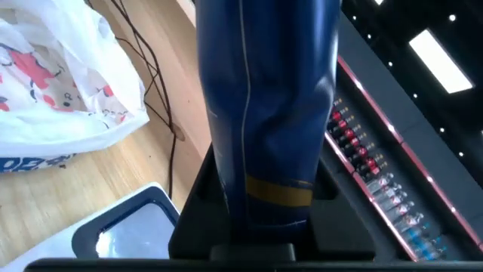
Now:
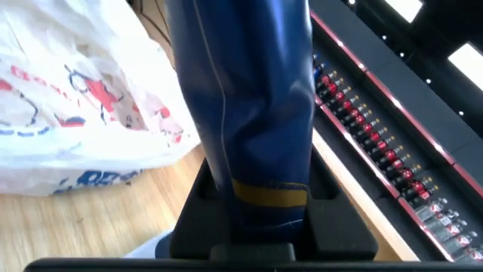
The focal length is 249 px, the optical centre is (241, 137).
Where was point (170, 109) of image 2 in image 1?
[112, 87]
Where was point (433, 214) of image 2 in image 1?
[381, 187]
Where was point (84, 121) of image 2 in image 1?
[6, 99]
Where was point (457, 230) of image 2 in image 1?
[399, 201]
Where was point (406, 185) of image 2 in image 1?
[360, 161]
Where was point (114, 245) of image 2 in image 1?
[41, 231]
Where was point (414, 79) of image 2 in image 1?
[377, 62]
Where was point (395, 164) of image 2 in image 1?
[352, 142]
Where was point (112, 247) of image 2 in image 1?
[38, 233]
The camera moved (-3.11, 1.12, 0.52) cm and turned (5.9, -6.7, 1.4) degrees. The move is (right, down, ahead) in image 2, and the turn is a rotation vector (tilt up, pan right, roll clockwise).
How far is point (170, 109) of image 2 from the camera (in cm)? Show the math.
Match in image 1: (112, 87)
Lens distortion: small
With the camera's turn undone = (112, 87) rotated by (-5.9, 6.7, -1.4) degrees = (148, 118)
Disparity in x = 148 - 170 = -22 px
Pixels from centre = 148 - 241 = -93 px
Depth = (focal length * move right - pixels from centre * move ahead) / disparity = (249 * (-3.11) - (-93) * 0.52) / (-22) = (-774.39 - (-48.36)) / (-22) = -726.03 / (-22) = 33.0 cm
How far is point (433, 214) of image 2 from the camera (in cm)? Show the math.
Match in image 1: (381, 187)
Lens distortion: small
With the camera's turn undone = (381, 187) rotated by (-5.9, 6.7, -1.4) degrees = (429, 215)
Disparity in x = 429 - 433 = -4 px, too small to triangulate
Depth by eye ~ 171.5 cm
